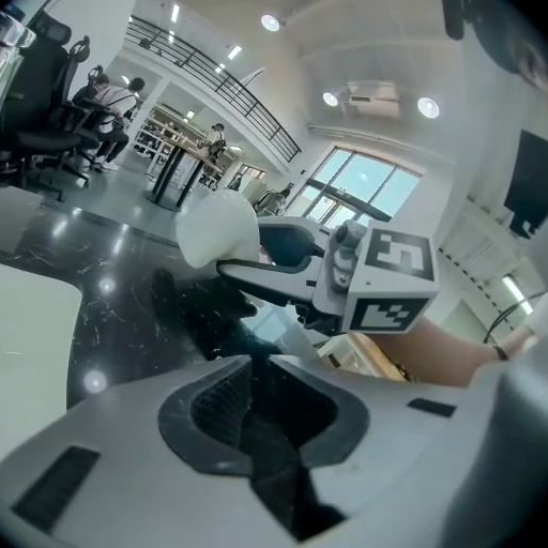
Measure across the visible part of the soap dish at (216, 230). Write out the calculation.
Real span ≈ 7.9 cm
Opposite edges: (176, 233), (258, 222)
Apparent span = √((258 - 176)² + (233 - 222)²) = 83 px
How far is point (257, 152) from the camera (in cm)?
486.1
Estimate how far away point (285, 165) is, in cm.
524.3
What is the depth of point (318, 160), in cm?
457.5
